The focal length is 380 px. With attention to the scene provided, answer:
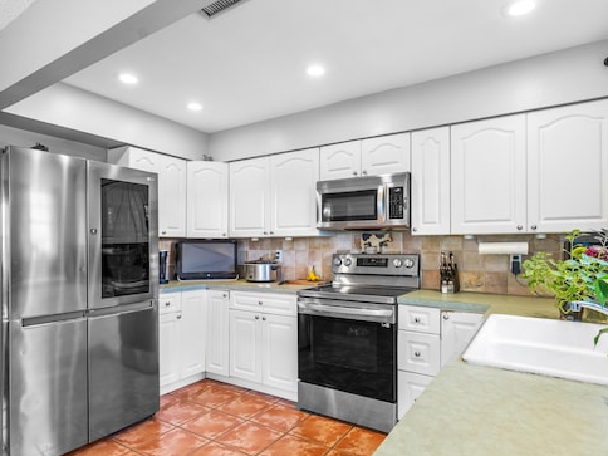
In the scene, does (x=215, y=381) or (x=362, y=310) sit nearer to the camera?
(x=362, y=310)

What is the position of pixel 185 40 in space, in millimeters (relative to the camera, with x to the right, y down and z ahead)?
(-695, -1091, 2199)

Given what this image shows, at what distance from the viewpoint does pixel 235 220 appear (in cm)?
380

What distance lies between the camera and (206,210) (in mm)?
3768

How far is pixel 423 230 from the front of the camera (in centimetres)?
283

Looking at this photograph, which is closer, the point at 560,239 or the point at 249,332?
the point at 560,239

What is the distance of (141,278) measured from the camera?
2691 millimetres

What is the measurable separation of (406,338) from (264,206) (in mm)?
1790

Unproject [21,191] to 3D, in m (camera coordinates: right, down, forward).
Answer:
(-1.57, -0.20, 2.08)

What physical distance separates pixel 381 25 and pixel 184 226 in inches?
96.3

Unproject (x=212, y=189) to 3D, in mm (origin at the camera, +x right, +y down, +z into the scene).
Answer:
(-925, -392, 3814)

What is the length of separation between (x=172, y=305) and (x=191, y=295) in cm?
21

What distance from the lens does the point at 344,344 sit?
270 centimetres

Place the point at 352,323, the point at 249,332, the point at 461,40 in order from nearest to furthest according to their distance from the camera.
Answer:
the point at 461,40, the point at 352,323, the point at 249,332

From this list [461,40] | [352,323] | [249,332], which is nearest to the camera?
[461,40]

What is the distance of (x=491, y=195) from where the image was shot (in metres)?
2.59

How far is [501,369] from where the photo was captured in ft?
3.67

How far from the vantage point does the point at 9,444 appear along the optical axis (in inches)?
79.4

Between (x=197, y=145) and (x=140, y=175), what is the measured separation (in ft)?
4.32

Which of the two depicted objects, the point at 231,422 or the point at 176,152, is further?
the point at 176,152

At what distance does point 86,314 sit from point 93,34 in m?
1.65

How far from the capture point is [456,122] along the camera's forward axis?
2709mm

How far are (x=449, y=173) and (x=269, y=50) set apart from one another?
4.88 ft
